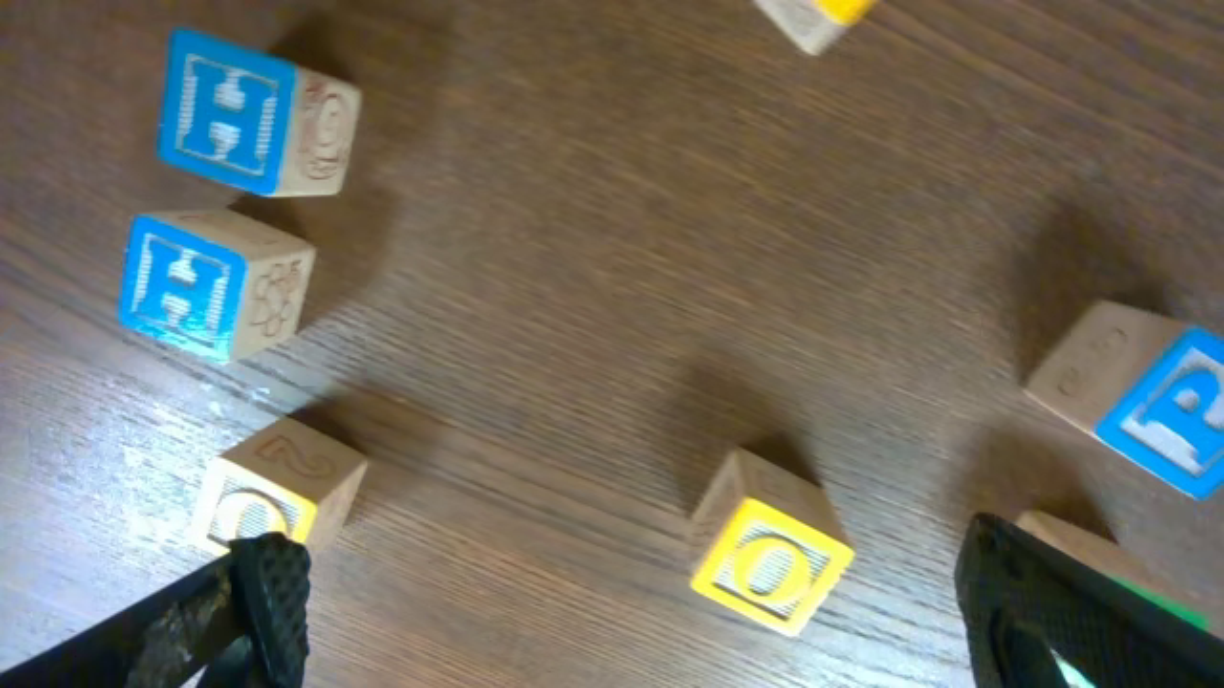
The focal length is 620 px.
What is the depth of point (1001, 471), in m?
0.17
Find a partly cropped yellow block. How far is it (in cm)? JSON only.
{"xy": [813, 31], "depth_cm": 15.3}
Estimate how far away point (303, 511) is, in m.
0.17
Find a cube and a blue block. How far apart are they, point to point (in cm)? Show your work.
Cube: pixel (257, 115), depth ≈ 14.0 cm
Blue block: pixel (184, 274), depth ≈ 15.1 cm
Difference in the image plane ≈ 4.2 cm
Depth difference = 15.1 - 14.0 = 1.1 cm
Distance = √(difference in the image plane² + depth difference²) = √(4.2² + 1.1²) = 4.3 cm
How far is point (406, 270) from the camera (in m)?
0.18
